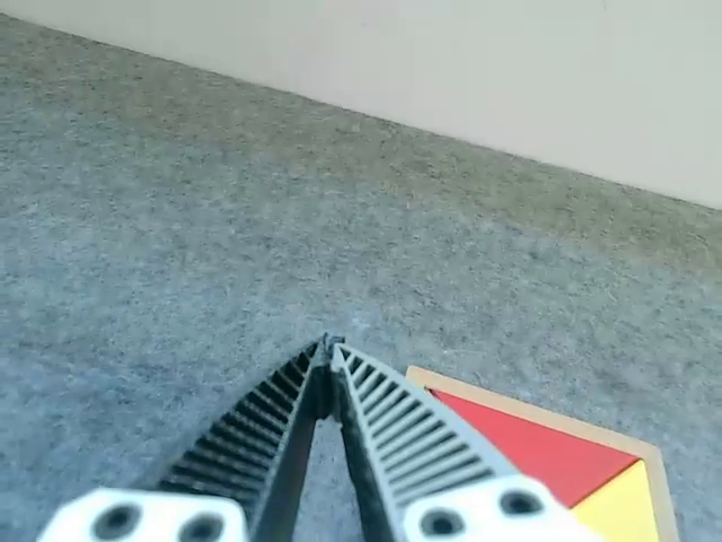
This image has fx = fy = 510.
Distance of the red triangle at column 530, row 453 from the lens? 214 millimetres
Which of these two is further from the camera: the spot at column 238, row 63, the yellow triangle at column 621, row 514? The spot at column 238, row 63
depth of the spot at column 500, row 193 383 millimetres
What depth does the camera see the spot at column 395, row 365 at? 243 millimetres
